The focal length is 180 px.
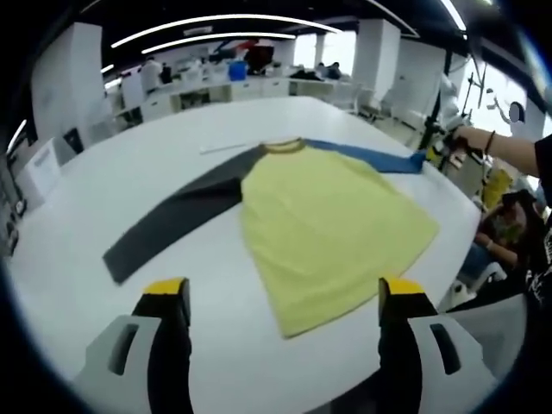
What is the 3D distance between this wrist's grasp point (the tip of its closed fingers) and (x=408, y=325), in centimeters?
9.2

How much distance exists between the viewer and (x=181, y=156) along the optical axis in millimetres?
444

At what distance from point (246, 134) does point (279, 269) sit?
0.458 m

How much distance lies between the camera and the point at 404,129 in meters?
3.263

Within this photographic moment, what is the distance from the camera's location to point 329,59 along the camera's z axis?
13.389 ft

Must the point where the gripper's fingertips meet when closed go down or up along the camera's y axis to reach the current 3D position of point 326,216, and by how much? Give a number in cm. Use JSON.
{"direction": "up", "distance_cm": 2.9}

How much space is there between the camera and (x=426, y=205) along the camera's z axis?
344 mm

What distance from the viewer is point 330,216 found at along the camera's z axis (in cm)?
30.4

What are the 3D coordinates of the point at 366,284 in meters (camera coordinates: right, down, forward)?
(0.114, 0.111, 0.216)

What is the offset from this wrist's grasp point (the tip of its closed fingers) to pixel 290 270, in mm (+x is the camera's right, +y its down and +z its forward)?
(12, 39, 108)

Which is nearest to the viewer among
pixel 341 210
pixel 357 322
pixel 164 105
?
pixel 357 322

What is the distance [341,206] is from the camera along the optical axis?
32.4 centimetres

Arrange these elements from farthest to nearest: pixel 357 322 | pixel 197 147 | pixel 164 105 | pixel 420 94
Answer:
pixel 420 94 → pixel 164 105 → pixel 197 147 → pixel 357 322

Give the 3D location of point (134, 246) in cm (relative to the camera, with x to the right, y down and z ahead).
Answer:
(-25.3, 7.4, 23.0)

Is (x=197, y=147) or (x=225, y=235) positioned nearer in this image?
(x=225, y=235)

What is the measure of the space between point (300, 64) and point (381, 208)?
603.3cm

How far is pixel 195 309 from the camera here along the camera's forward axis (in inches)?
7.17

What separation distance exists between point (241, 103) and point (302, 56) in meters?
5.370

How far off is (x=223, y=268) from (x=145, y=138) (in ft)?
2.271

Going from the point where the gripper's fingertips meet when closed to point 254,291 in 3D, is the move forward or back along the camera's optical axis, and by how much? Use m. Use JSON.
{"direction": "forward", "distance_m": 0.085}

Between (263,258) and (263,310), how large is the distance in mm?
74

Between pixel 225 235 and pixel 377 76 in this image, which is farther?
pixel 377 76

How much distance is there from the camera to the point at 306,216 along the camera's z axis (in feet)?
0.995

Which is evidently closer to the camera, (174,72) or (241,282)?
(241,282)

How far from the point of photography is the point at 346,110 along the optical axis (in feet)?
7.310

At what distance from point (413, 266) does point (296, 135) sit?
1.588 feet

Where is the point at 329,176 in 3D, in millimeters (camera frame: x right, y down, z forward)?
(103, -59, 391)
